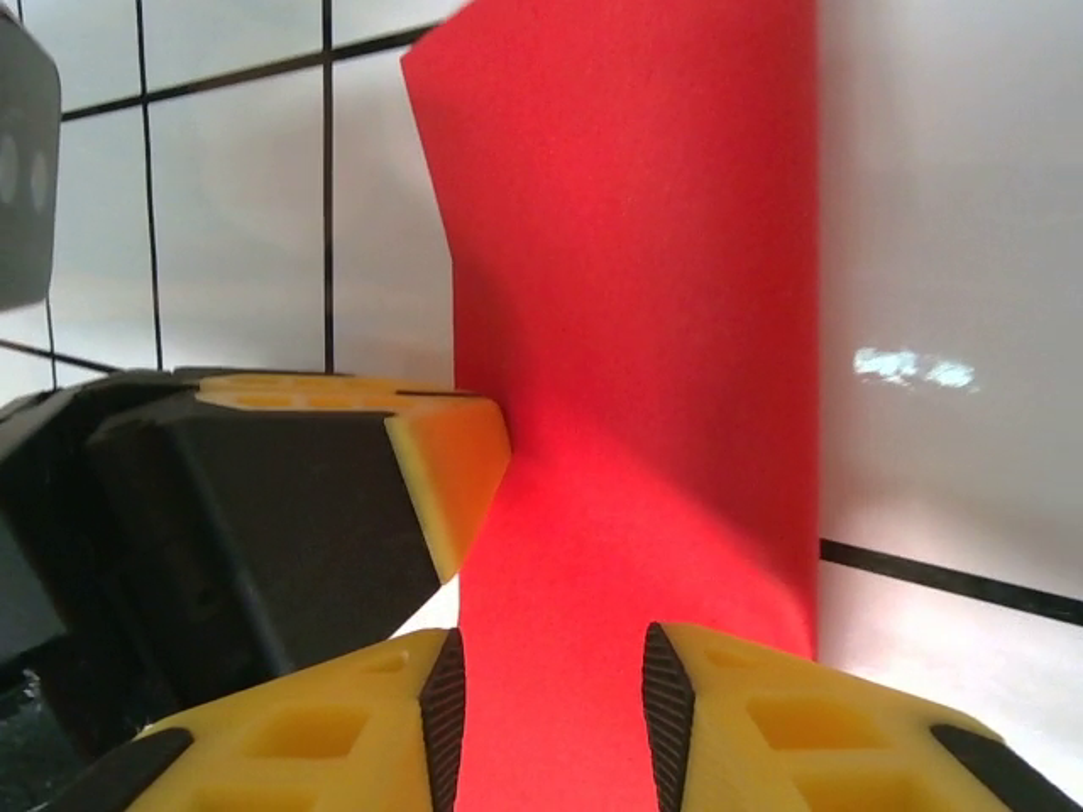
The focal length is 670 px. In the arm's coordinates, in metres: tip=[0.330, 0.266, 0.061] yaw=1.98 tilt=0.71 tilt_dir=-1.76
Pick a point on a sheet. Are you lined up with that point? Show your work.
Sheet: pixel (643, 339)
Where the gripper would land if lowered straight down: (696, 566)
Gap right in the picture ≈ -0.009 m
Gap up in the picture ≈ 0.044 m
Picture right, in the arm's axes = (cos(yaw), sin(yaw)) = (cos(1.98), sin(1.98)) = (-0.398, 0.917)
Picture up, in the arm's axes = (-sin(yaw), cos(yaw)) = (-0.917, -0.398)
Move = gap right × picture right + gap up × picture up = -0.009 × (-0.398, 0.917) + 0.044 × (-0.917, -0.398) = (-0.037, -0.026) m
Goal = tip + move = (0.330, 0.266) + (-0.037, -0.026) = (0.293, 0.240) m
Distance to move = √((-0.037)² + (-0.026)²) = 0.045 m
Lined up (within 0.02 m)? 0.045 ≥ 0.02, so no
